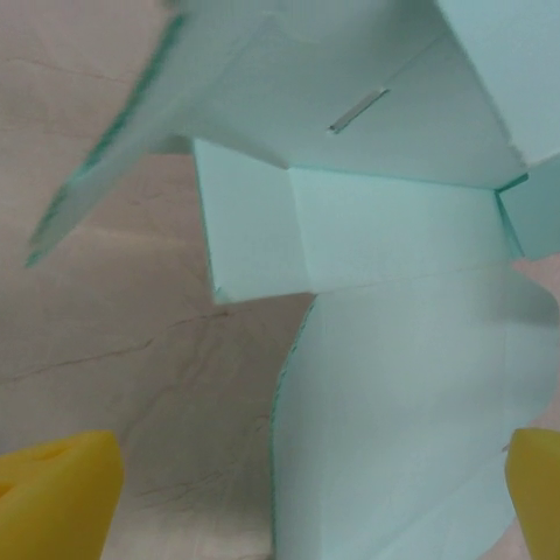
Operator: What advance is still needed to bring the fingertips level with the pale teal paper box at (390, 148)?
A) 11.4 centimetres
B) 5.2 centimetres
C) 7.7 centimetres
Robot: C
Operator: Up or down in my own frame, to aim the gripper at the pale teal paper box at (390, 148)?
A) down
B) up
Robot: B
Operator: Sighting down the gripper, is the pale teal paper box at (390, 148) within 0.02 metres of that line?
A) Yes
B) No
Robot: B
